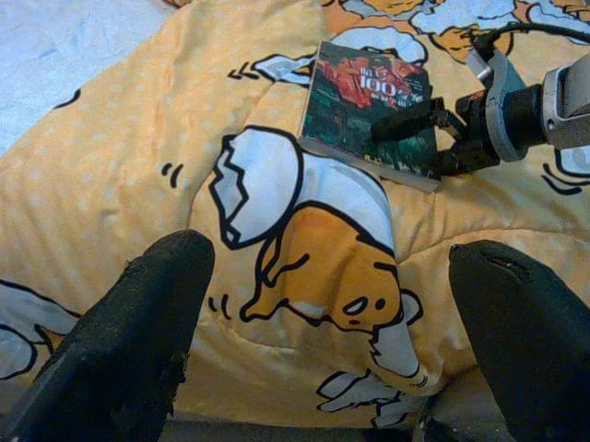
Range to the spot at pixel 404,215? No need to be exact. Say it as you would aloud.
Answer:
thirty-four centimetres
Range to the spot at pixel 354,117? No need to be exact. Say it as you would aloud.
Answer:
thirty-eight centimetres
Range to the spot at pixel 274,269? No need to be exact. Say it as you would aloud.
Answer:
thirty-four centimetres
Range to the spot at pixel 359,392? No need to be exact. Say it as you would aloud.
Answer:
forty-seven centimetres
Range to the spot at pixel 244,123? No need to be exact. Say it as you would aloud.
Answer:
thirty-seven centimetres
Range to the spot at pixel 322,126? No need to be exact. Say it as you would aloud.
Answer:
thirty-five centimetres
